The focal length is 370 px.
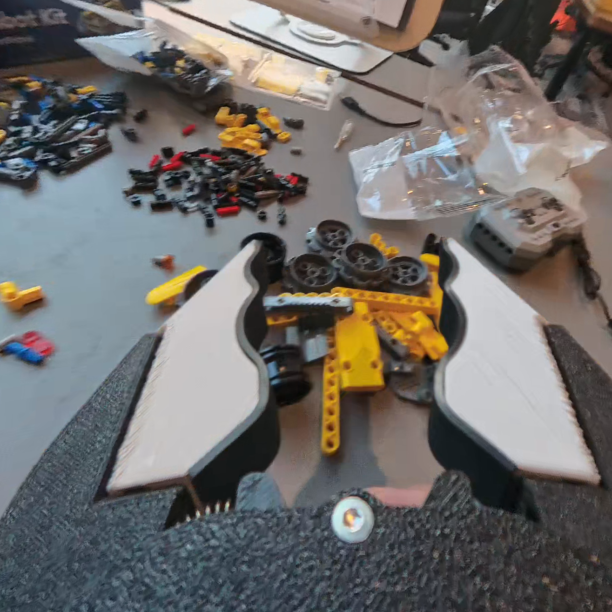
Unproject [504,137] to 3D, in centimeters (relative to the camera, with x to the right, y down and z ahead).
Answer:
(16.5, -13.9, 28.0)

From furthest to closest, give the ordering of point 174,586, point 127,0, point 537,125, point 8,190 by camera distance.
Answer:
point 127,0
point 537,125
point 8,190
point 174,586

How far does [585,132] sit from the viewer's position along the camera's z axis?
0.53 metres

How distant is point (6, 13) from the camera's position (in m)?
0.34

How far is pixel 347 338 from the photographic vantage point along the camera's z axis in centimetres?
21.7

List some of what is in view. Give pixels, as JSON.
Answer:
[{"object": "empty clear plastic bag", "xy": [456, 167]}, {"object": "cable", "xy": [593, 284]}]

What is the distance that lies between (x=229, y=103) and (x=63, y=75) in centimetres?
15.3

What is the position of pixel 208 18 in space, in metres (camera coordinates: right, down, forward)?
(-0.135, -0.414, 0.535)

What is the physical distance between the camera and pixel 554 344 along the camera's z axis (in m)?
0.08

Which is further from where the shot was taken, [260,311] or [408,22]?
[408,22]

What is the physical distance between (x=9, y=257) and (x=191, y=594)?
256 mm

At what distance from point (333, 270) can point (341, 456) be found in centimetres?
11.5

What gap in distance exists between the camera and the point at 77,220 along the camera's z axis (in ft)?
0.88

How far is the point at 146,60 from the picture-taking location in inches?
15.02

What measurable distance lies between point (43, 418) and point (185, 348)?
14.0 cm

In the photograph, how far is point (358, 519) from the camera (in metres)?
0.05

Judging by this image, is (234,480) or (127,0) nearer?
(234,480)

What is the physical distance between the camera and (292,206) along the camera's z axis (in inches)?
12.04
